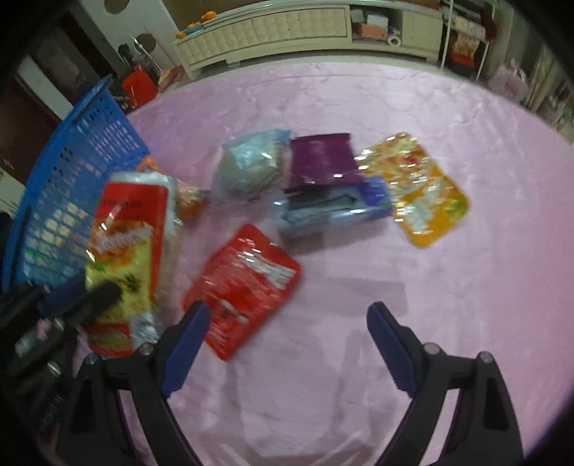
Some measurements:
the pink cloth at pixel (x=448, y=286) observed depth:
120 mm.
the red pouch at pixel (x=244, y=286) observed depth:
146 mm.
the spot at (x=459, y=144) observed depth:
152 mm.
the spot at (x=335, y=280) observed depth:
139 mm.
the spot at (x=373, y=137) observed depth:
171 mm.
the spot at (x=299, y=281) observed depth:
143 mm.
